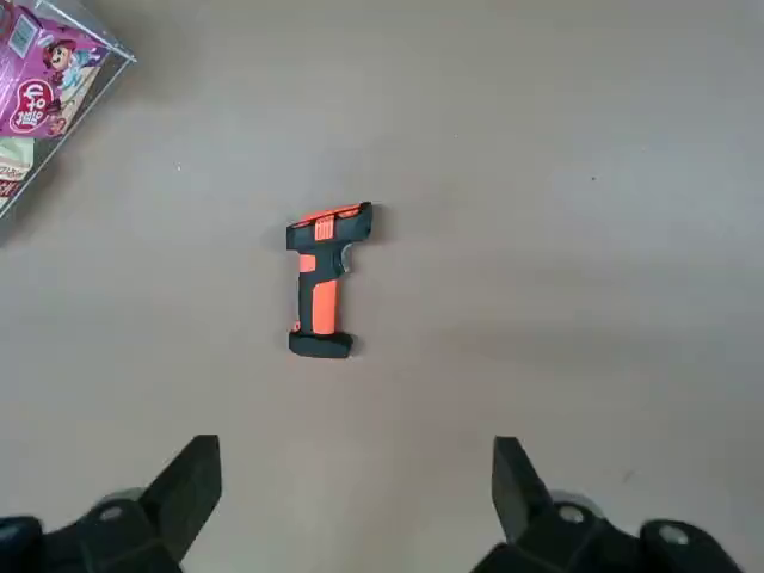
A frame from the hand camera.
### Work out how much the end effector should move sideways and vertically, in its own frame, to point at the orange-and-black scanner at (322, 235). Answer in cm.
6.7 to the left / 6.8 up

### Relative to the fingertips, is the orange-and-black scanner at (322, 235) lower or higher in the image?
higher

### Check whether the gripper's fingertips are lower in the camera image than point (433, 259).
yes

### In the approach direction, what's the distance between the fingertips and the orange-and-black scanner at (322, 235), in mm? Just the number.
378

